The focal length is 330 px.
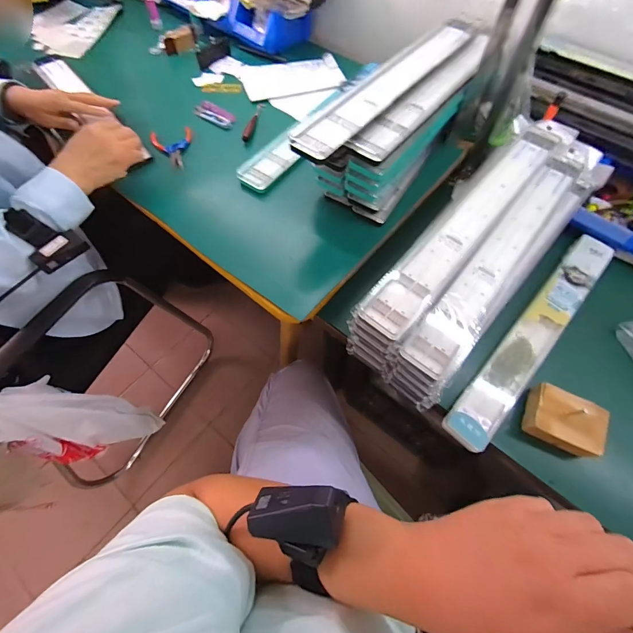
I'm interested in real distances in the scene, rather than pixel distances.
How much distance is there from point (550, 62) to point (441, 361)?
56.3cm

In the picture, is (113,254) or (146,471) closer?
(113,254)

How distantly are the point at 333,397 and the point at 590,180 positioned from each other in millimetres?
577

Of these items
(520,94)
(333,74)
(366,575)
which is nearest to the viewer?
(366,575)

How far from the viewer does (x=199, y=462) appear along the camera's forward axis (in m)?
1.073

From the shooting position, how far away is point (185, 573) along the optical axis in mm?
194

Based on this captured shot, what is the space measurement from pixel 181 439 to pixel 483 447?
0.970 meters

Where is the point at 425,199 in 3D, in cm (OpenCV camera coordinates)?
(19.3, -20.8, 58.2)

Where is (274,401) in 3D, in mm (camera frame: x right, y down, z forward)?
(-83, 167, 643)

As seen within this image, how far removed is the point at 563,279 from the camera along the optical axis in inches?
21.05

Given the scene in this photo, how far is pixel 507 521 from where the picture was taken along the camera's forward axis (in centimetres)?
20.1

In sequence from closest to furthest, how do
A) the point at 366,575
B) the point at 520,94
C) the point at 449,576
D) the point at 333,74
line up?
the point at 449,576 < the point at 366,575 < the point at 520,94 < the point at 333,74

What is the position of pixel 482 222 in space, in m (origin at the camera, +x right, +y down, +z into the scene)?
(0.232, -0.131, 0.458)

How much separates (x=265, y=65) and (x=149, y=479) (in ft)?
3.900

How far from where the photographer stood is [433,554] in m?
0.208

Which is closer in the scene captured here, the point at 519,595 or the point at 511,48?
the point at 519,595

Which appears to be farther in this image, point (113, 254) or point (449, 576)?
point (113, 254)

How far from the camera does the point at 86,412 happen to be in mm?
684

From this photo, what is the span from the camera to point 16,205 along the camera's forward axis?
464 mm

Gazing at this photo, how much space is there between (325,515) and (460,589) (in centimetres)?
8.7

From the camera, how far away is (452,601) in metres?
0.192

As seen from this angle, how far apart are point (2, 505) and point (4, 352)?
0.959 feet

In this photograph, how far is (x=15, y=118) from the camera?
623mm
